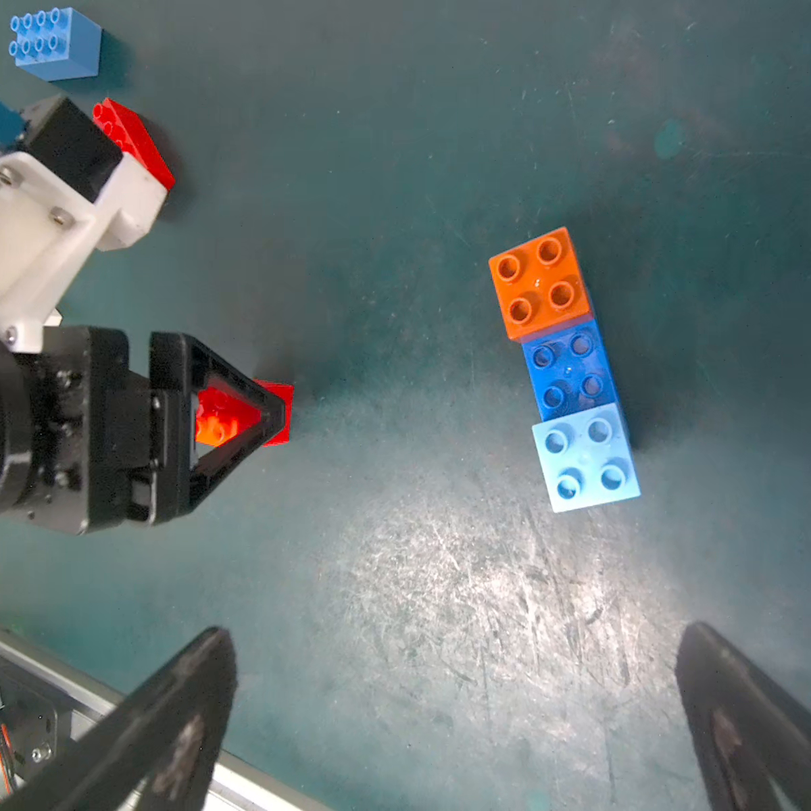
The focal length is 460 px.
Query: Which side of the blue brick at (54, 46), right or left from the camera's view, is farther from the orange brick at (541, 291) for a hand to reach in?
Result: left
Query: Looking from the camera, on which side of the blue brick at (54, 46) would you fail to find the orange brick at (541, 291), left or right?
Result: left
